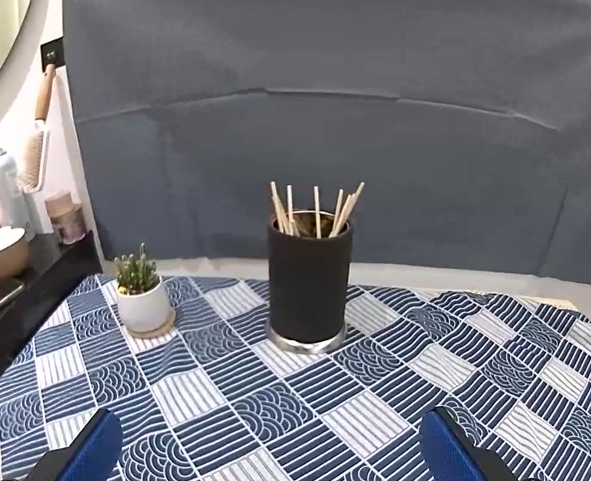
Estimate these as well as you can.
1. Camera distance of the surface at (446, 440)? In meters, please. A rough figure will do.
0.09
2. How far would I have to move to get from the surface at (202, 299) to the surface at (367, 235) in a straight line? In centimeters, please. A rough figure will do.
31
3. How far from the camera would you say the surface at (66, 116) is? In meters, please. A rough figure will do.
0.60
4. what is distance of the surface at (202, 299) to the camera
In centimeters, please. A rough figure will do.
58
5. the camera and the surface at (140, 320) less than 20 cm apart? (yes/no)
no
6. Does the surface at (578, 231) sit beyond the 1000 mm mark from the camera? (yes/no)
no
